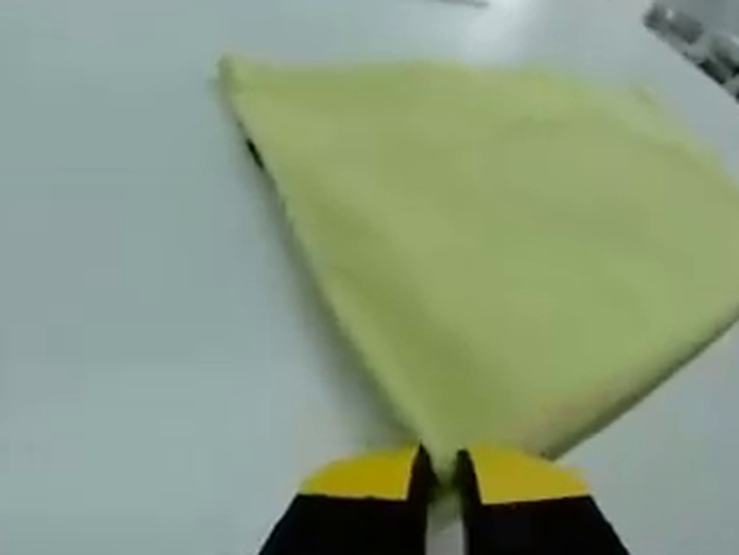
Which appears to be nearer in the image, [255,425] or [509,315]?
[255,425]

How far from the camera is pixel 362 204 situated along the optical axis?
185mm

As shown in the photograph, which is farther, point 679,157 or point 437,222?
point 679,157

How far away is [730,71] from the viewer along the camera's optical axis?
1683mm

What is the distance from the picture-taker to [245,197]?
18.2 centimetres

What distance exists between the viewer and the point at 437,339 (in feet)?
0.498

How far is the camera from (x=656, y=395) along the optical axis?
0.544 feet

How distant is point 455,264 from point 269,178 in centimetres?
8.0

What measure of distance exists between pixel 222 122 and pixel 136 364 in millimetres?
121

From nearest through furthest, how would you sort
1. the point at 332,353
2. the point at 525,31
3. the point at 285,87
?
the point at 332,353 < the point at 285,87 < the point at 525,31

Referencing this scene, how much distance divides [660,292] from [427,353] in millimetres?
124

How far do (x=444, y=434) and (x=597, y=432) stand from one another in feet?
0.199

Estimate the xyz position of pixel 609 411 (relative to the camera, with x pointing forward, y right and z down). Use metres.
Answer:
(0.154, 0.082, 0.049)

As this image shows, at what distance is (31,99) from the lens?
18.5 cm

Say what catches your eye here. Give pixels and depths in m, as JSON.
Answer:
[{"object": "yellow garment", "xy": [490, 227], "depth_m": 0.194}]

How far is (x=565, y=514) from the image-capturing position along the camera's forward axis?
0.262 feet

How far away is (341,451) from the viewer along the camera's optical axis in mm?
130

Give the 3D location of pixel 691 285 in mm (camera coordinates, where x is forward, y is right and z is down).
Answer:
(208, 158, 7)
